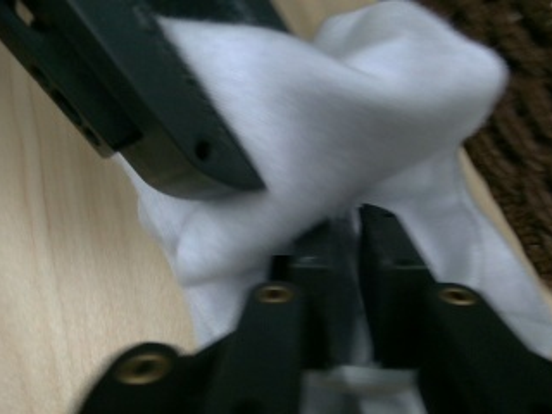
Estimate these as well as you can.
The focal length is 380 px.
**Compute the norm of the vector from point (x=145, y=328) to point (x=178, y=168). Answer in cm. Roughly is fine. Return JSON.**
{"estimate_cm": 7}

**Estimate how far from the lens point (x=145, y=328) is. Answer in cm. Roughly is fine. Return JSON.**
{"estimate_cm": 11}

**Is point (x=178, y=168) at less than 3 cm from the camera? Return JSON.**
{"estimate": false}

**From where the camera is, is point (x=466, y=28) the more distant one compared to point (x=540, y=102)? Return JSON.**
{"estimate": true}

